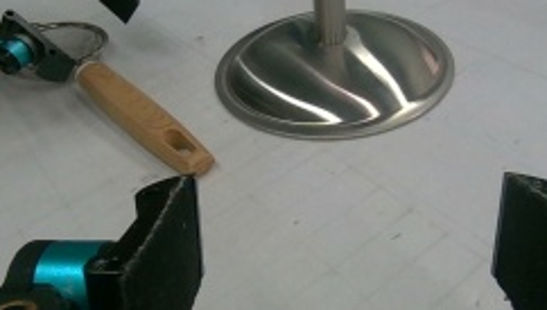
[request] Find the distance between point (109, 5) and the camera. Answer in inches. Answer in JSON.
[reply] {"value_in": 12.9}
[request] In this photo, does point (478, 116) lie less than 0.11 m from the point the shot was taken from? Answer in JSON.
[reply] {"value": false}
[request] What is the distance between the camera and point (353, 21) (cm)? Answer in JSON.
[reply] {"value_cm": 33.7}
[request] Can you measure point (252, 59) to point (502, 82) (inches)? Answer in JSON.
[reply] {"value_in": 6.0}
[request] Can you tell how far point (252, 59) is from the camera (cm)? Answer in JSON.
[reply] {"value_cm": 32.3}
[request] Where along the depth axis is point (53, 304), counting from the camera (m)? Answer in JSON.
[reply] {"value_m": 0.065}
